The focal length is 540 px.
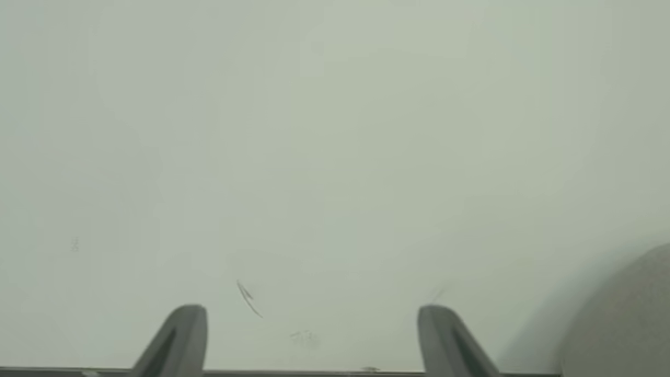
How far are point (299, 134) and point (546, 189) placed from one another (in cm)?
30.6

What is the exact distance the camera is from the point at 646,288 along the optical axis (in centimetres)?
61.7

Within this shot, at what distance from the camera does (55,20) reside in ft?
1.612

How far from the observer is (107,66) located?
51.6 cm

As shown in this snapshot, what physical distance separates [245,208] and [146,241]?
0.121 m

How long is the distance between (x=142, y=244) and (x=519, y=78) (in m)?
0.451

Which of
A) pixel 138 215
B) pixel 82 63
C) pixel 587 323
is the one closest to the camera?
pixel 82 63

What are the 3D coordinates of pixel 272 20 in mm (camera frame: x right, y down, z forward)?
(-60, -157, 521)

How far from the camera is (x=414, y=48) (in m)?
0.552

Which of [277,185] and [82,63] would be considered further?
[277,185]

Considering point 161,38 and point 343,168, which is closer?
point 161,38

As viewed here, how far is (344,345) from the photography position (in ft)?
2.391

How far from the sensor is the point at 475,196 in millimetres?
642

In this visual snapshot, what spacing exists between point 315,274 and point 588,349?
1.192 ft

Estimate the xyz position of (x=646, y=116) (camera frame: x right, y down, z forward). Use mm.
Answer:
(353, -81, 624)

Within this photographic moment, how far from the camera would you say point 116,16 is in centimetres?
49.9

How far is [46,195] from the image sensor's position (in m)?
0.563

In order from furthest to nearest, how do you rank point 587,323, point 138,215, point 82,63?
point 587,323
point 138,215
point 82,63

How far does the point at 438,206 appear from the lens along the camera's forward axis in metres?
0.643

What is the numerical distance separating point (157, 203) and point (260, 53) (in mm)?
198

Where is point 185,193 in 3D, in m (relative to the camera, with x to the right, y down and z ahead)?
(-0.164, 0.006, 0.586)

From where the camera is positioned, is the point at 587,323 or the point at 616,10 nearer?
the point at 616,10
